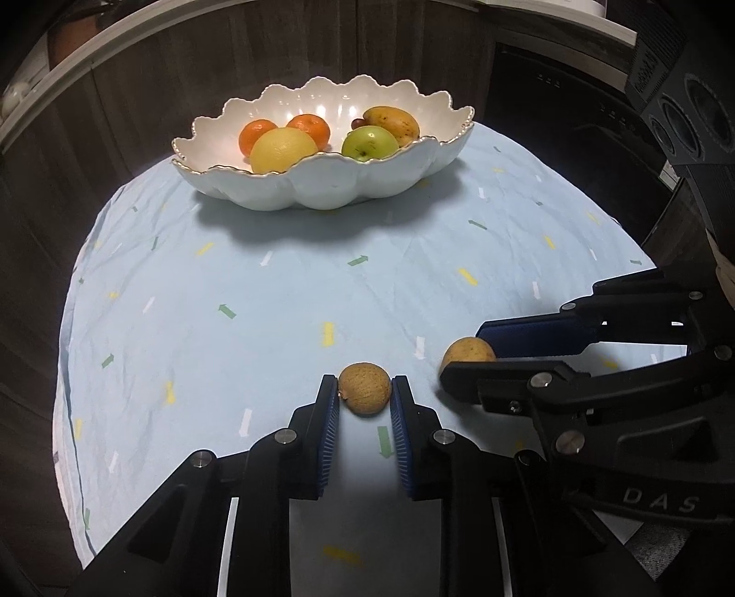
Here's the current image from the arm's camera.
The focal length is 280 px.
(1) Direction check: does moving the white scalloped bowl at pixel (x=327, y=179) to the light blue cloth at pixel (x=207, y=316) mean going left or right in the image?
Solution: Left
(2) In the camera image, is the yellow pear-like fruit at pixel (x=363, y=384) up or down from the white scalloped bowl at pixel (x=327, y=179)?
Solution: Down
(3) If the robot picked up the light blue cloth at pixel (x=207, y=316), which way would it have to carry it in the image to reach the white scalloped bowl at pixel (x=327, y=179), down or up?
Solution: Up
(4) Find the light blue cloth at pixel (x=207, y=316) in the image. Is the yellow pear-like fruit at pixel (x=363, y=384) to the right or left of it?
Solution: Right
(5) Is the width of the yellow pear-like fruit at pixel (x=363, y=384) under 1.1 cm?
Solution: No
